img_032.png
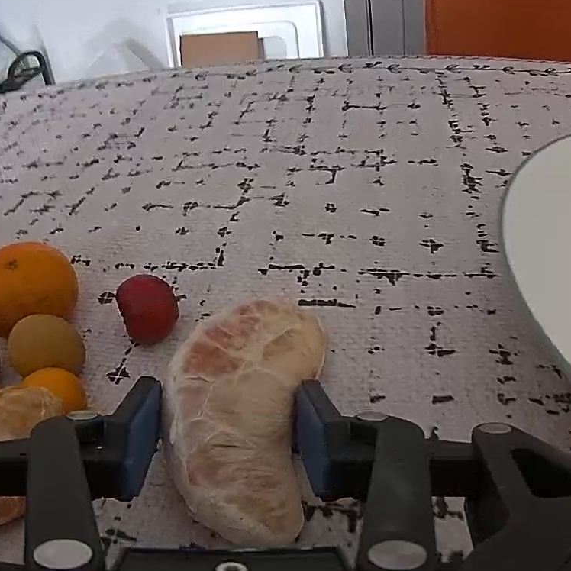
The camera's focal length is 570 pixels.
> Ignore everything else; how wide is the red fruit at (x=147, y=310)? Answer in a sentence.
Width-wise, the red fruit at (x=147, y=310) comes in at 21 mm.
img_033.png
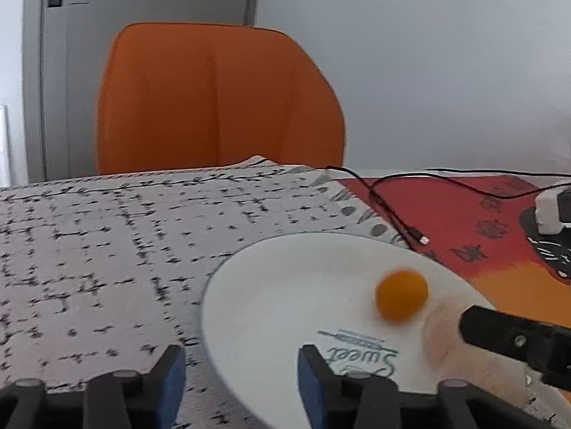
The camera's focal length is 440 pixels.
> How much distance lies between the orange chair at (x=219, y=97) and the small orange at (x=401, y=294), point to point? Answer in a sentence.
The distance separating the orange chair at (x=219, y=97) and the small orange at (x=401, y=294) is roughly 585 mm.
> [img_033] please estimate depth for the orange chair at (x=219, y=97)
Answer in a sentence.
The z-distance from the camera to the orange chair at (x=219, y=97) is 767 mm.
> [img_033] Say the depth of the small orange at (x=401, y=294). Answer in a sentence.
Judging by eye, the small orange at (x=401, y=294) is 293 mm from the camera.
